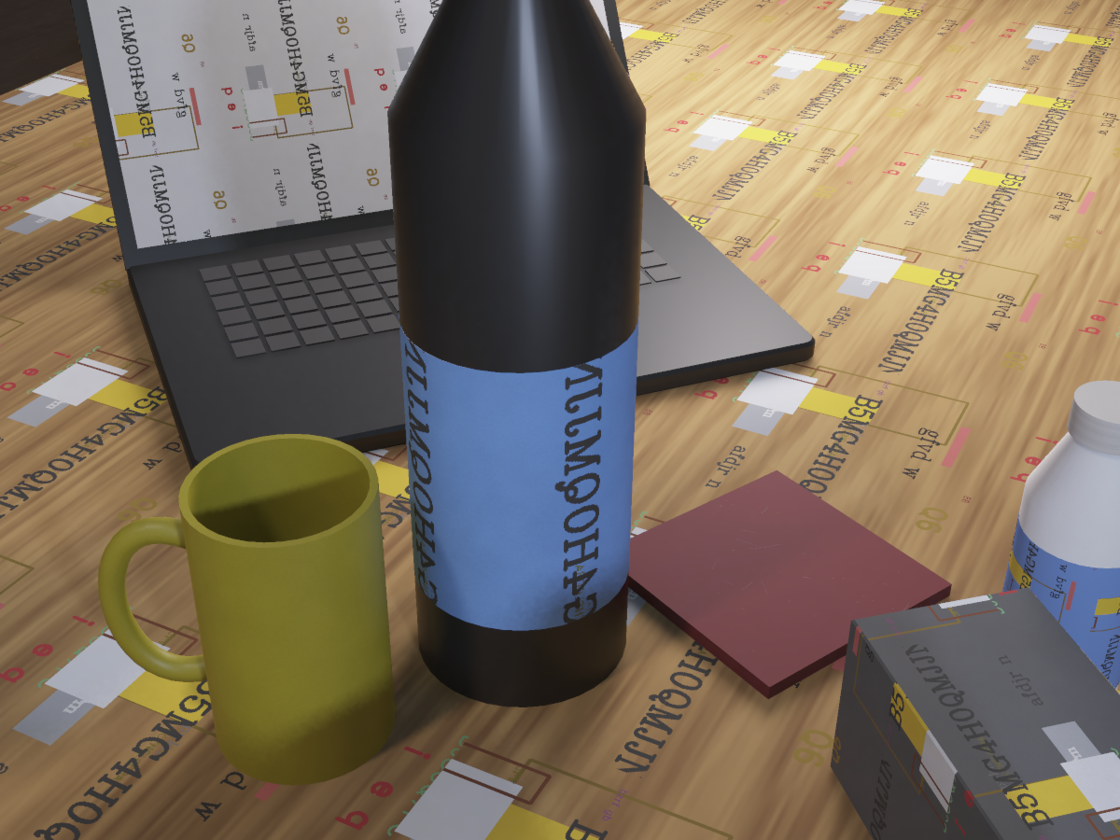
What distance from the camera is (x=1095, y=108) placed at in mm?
1158

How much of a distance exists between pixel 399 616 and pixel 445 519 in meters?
0.101

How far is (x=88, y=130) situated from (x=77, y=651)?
59.3 cm

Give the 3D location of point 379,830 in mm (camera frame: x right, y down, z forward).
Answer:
(-65, 149, 545)

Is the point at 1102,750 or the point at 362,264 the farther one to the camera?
the point at 362,264

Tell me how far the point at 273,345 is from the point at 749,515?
28.4 centimetres

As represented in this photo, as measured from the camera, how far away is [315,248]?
918 millimetres

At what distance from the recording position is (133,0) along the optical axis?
89.9 centimetres

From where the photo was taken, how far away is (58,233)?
0.961 metres

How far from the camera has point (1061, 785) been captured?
0.466 m

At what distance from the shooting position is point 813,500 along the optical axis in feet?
2.323

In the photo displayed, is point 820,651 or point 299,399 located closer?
point 820,651

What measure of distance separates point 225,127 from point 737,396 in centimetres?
36.0

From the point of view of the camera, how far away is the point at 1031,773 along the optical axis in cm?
47.0

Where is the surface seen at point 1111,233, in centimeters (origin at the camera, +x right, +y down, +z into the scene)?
(35.6, -12.0, 97.0)

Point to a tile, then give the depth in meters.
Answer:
[774, 580], 0.658 meters

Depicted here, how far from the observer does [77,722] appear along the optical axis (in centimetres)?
59.1

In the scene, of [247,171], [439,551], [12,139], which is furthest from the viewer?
[12,139]
